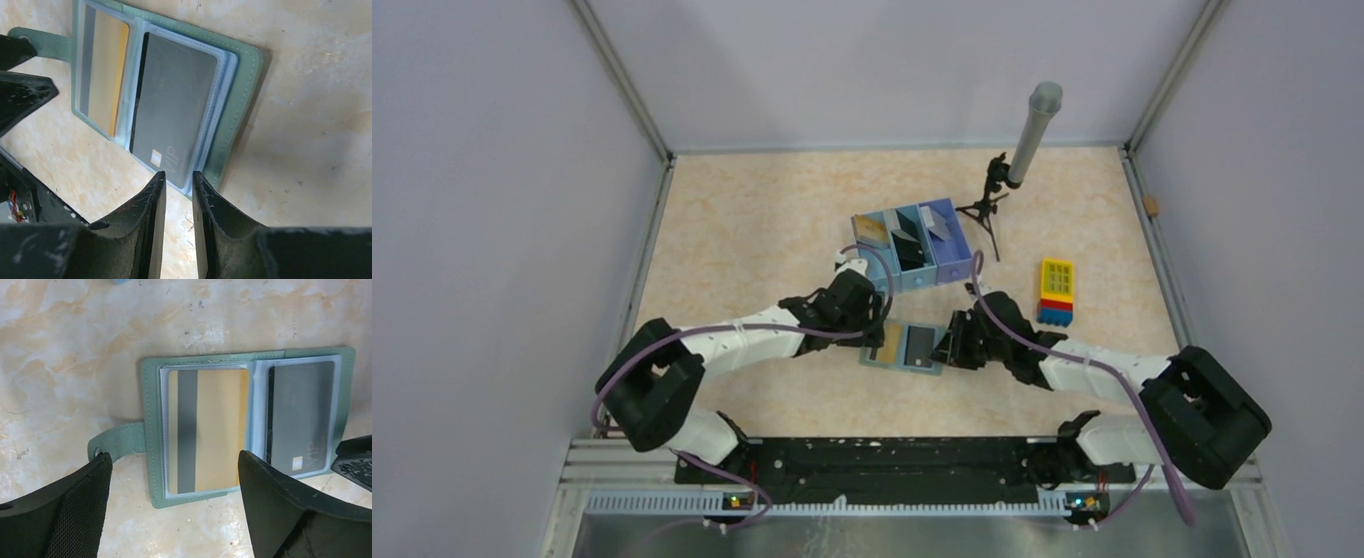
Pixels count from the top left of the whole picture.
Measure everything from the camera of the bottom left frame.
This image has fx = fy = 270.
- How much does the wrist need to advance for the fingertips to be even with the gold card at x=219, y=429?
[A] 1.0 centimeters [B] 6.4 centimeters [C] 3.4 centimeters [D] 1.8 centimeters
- C
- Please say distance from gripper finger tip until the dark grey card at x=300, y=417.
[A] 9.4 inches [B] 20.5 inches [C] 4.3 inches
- C
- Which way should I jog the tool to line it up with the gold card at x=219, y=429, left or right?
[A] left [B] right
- B
